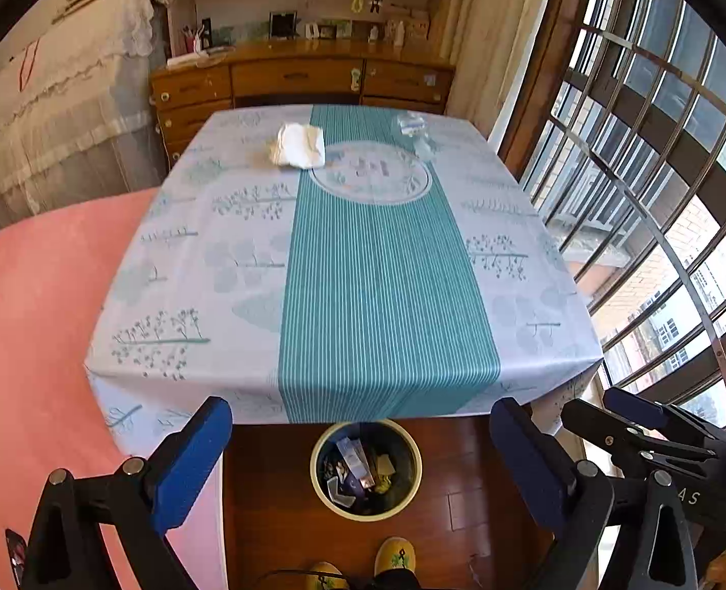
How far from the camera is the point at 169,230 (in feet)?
1.220

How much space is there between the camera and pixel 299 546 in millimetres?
634

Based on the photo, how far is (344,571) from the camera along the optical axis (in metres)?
0.605

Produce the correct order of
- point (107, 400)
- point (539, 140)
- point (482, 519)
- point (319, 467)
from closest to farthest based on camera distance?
point (107, 400)
point (319, 467)
point (482, 519)
point (539, 140)

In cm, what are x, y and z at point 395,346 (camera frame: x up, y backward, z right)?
(-5.1, -30.9, 3.2)

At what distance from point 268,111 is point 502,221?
56.3cm

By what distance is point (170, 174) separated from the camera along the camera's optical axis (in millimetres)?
453

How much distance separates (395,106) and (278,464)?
1.305 metres

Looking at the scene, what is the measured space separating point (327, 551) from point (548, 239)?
0.902m

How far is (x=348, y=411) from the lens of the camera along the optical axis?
0.341 metres

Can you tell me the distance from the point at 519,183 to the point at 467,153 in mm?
619

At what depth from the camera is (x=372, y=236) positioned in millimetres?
396

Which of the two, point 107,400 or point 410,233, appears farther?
point 410,233

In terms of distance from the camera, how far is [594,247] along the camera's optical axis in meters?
1.513

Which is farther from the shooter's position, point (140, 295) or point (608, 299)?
point (608, 299)

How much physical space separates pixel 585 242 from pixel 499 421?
1.949 m

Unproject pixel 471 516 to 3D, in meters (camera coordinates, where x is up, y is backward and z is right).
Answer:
(-0.655, -0.724, 0.329)

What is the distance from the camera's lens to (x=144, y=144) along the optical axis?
99.8cm

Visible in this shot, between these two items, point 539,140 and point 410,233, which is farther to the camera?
point 539,140

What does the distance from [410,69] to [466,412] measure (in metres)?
1.138

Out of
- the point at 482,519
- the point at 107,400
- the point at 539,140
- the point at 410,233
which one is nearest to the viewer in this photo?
the point at 107,400

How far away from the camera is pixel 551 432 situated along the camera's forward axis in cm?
44.0

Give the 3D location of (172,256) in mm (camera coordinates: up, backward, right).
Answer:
(52, -345, -241)
